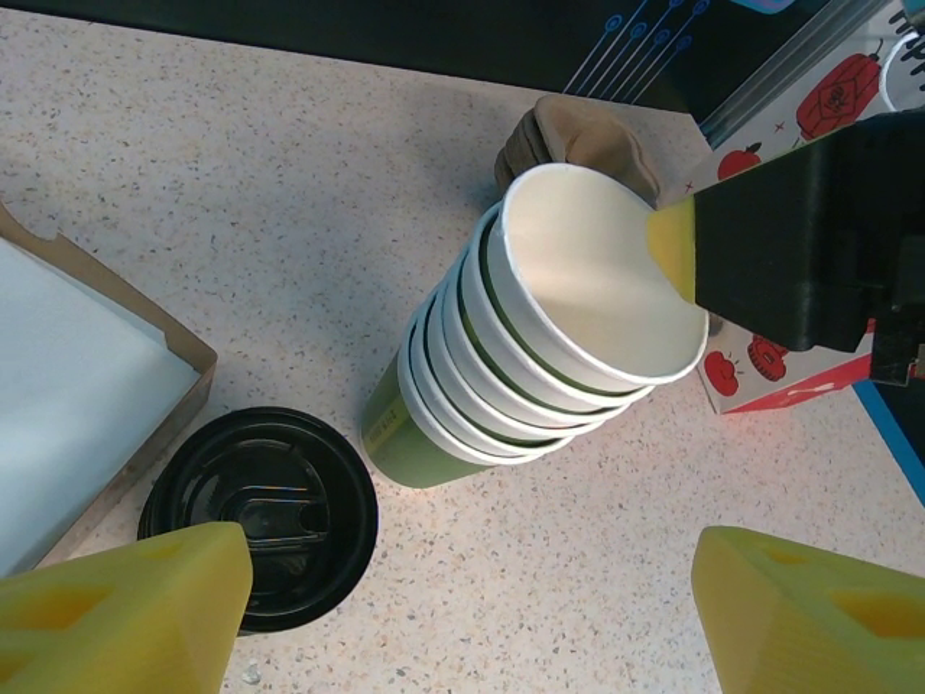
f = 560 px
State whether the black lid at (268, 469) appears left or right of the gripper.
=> left
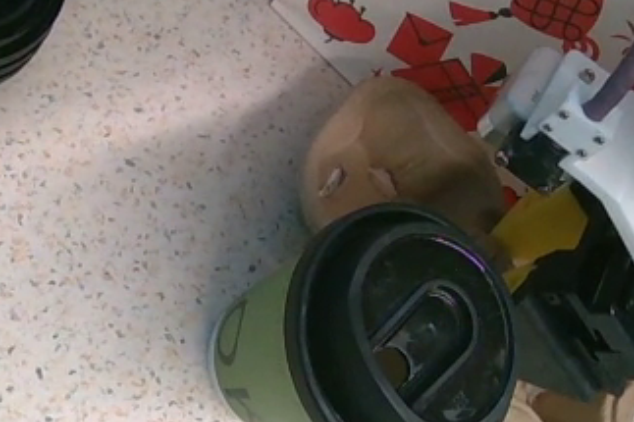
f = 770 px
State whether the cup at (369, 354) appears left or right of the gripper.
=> right
